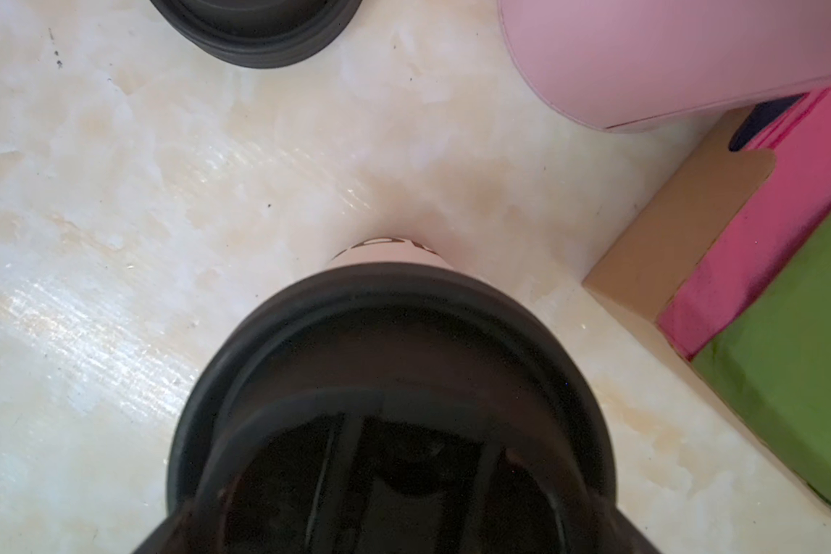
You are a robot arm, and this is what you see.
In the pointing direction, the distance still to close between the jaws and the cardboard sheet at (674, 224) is 4.0 inches.
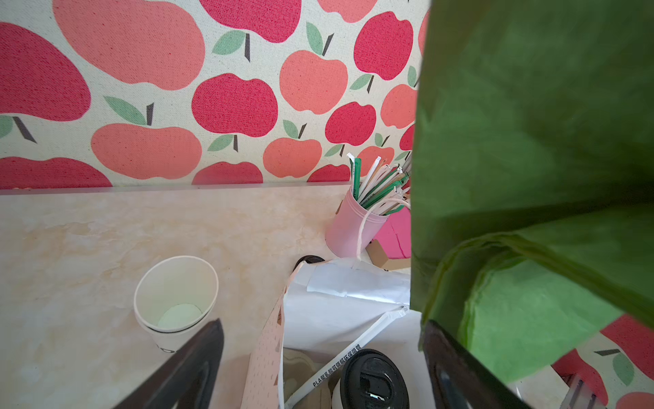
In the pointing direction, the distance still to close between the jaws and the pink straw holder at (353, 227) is 14.0 inches.
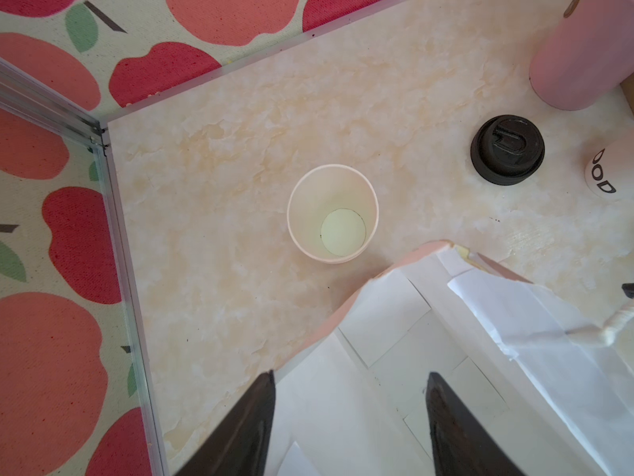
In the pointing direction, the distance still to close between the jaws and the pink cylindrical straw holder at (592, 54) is 11.3 inches.
